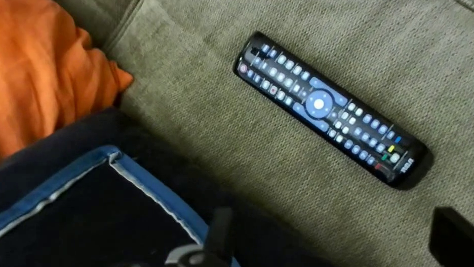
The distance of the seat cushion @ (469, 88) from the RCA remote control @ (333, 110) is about 12 cm.
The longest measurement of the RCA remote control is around 19 cm.
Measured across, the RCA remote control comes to 4 cm.
